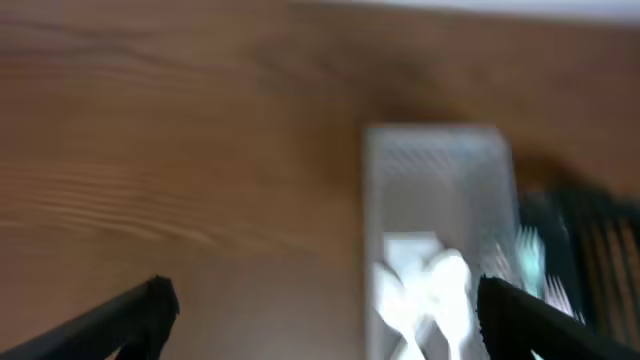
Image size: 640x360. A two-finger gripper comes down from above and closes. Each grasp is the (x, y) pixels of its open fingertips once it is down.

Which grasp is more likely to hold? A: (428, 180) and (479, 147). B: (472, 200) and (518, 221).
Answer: B

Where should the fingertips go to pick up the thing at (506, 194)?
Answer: [[468, 230], [520, 203]]

